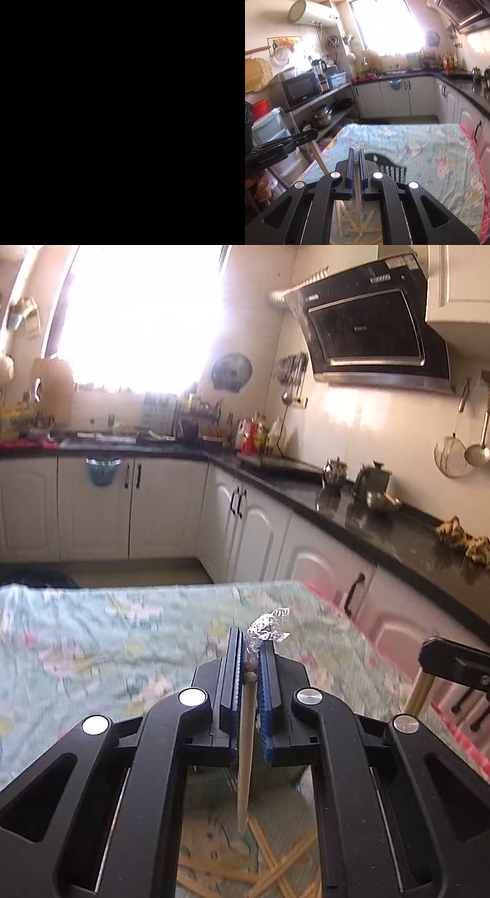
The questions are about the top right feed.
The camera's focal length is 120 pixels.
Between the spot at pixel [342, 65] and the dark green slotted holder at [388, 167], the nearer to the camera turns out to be the dark green slotted holder at [388, 167].
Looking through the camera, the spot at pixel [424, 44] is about 59.7 in away.
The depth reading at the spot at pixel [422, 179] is 13.3 in.
